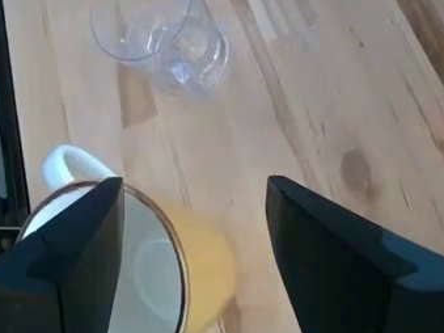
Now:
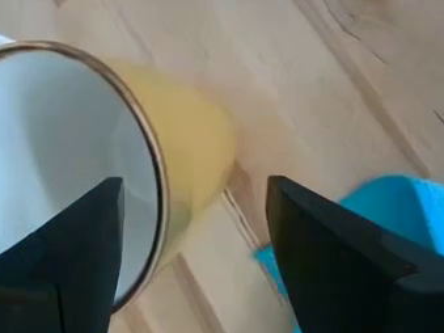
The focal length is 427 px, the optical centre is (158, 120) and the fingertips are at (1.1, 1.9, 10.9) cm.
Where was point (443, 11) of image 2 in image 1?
[417, 227]
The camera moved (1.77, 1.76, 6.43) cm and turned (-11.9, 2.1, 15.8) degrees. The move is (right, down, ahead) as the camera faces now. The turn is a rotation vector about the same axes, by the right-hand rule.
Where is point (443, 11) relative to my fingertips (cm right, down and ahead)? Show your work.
In image 1: (417, 227)
Lens distortion: small
Corrected for the turn = (417, 227) rotated by (11.9, -2.1, -15.8) degrees = (400, 67)
Disparity in y = 67 - 11 = 56 px
Pixels from centre = 67 - 120 = -53 px
Depth = (focal length * move down - pixels from centre * move ahead) / disparity = (427 * 1.76 - (-53) * 6.43) / 56 = (751.52 - (-340.79)) / 56 = 1092.31 / 56 = 19.5 cm
Right of the camera: about 13.2 cm
Down from the camera: about -5.1 cm
From the fingertips = (right, down, depth) - fingertips = (13.2, -5.1, 19.5) - (1.1, 1.9, 10.9) = (12.1, -7.0, 8.6) cm
Between the fingers? no
